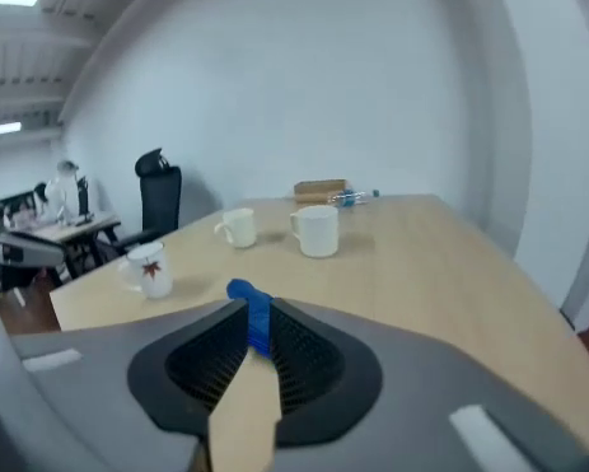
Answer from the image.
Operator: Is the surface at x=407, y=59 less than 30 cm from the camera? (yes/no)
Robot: no
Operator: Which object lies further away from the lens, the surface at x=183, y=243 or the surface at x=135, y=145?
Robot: the surface at x=135, y=145
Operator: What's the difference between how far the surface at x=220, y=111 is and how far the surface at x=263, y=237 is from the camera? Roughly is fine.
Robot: about 34 cm
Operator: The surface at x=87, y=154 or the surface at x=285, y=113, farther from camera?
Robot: the surface at x=87, y=154
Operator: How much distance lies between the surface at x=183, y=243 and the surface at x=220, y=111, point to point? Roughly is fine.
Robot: about 81 cm
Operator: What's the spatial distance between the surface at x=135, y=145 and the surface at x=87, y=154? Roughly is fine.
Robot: about 149 cm
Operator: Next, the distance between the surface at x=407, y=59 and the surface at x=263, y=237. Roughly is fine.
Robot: about 91 cm
